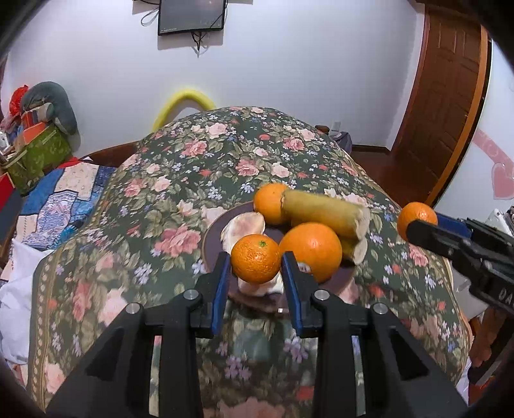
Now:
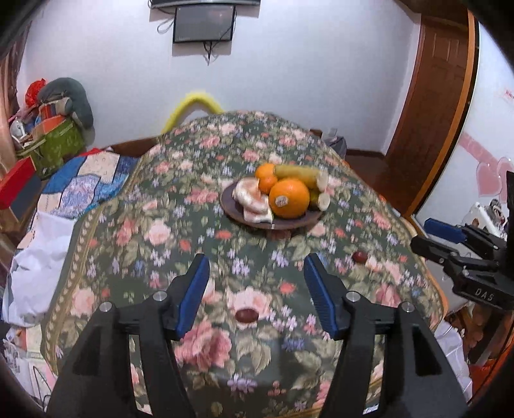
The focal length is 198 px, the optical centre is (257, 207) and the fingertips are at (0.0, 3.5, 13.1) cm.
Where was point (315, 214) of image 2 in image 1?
[349, 273]
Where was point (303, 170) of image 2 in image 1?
[331, 206]
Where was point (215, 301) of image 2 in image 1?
out of view
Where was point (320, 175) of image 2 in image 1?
[359, 216]
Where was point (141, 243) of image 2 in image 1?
[95, 327]
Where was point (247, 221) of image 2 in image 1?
[245, 293]
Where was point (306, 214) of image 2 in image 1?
[334, 275]
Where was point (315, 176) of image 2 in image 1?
[354, 218]
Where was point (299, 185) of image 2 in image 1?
[326, 233]
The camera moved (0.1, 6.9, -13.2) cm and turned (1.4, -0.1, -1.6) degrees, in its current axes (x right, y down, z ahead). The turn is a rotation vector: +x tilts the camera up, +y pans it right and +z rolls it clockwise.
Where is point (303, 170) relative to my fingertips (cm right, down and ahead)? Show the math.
Same point in image 1: (331, 206)
Lens distortion: small
Corrected for the turn = (331, 206) rotated by (-1.4, 0.1, 1.6) degrees = (331, 213)
Parallax in y = 213 − 170 = 43 px
Pixels from centre = 213 − 207 = 6 px
Depth = (focal length × move down − pixels from centre × move ahead) / parallax = (198 × 6.9 − 6 × (-13.2)) / 43 = (1366.2 − (-79.2)) / 43 = 1445.4 / 43 = 33.6 cm
Right of the camera ≈ 8.0 cm
Down from the camera ≈ -6.4 cm
Offset = (right, down, depth) − fingertips = (8.0, -6.4, 33.6) − (0.0, 3.5, 13.1) = (8.0, -9.9, 20.5) cm
Would closing now pinch that exact spot? no
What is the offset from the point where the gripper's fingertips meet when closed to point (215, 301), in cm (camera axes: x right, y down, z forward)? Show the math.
Same point in image 1: out of view, so can't triangulate
Estimated depth ≈ 21.7 cm
Right of the camera ≈ -5.1 cm
Down from the camera ≈ 11.3 cm
Offset = (right, down, depth) − fingertips = (-5.1, 11.3, 21.7) − (0.0, 3.5, 13.1) = (-5.1, 7.8, 8.6) cm
Would closing now pinch that exact spot? no
